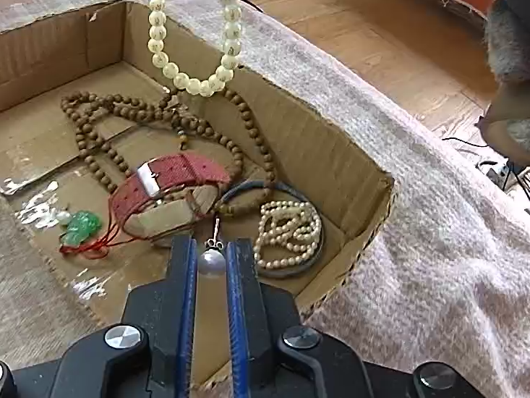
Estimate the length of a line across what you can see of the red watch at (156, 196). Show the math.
Actual span ≈ 6.5 cm
Edge pixels: (112, 213), (226, 171)
Span in pixels = √((226 - 112)² + (213 - 171)²) = 121 px
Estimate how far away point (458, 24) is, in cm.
145.4
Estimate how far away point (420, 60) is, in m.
1.19
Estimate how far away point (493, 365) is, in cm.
21.2
